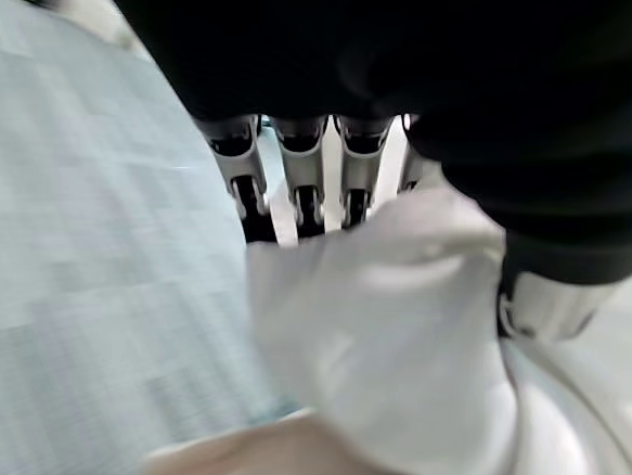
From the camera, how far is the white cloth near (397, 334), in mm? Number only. 109
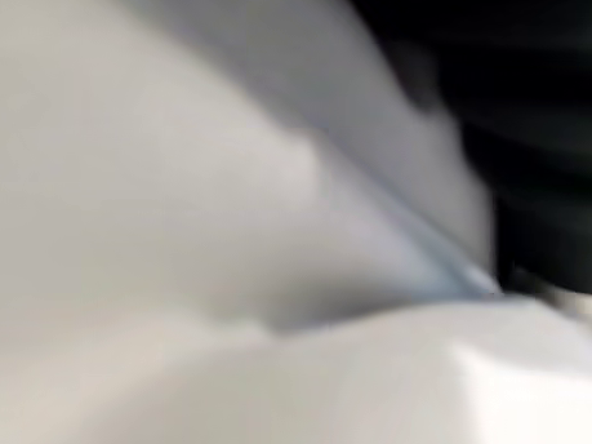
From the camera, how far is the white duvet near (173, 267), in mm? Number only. 97
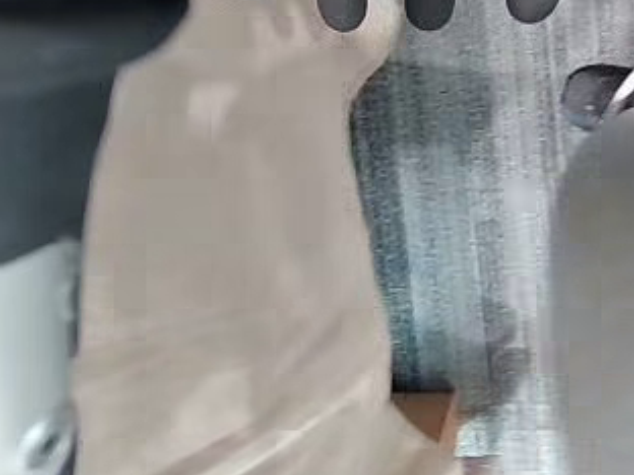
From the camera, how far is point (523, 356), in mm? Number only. 611
